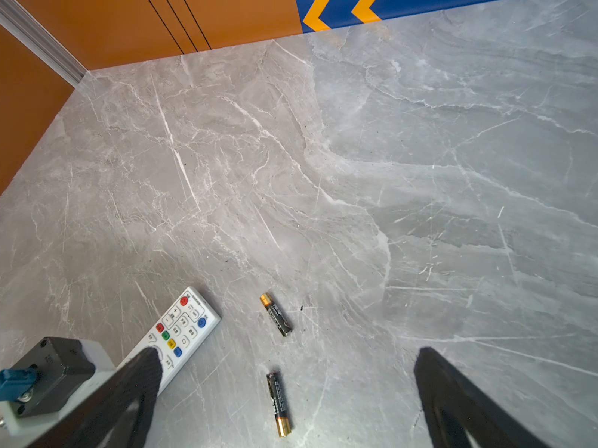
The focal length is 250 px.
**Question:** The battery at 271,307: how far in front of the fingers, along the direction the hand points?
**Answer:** 12.0 centimetres more.

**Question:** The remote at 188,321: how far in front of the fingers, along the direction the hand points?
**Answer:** 12.8 centimetres more.

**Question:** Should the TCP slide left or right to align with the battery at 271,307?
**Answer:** Left!

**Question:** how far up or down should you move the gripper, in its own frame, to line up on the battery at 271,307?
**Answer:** Move the gripper 9.6 centimetres down.

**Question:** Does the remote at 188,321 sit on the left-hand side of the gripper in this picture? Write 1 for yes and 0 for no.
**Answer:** 1

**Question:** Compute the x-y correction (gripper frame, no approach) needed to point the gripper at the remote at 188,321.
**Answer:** You'd move 10.4 centimetres left and 12.2 centimetres down.

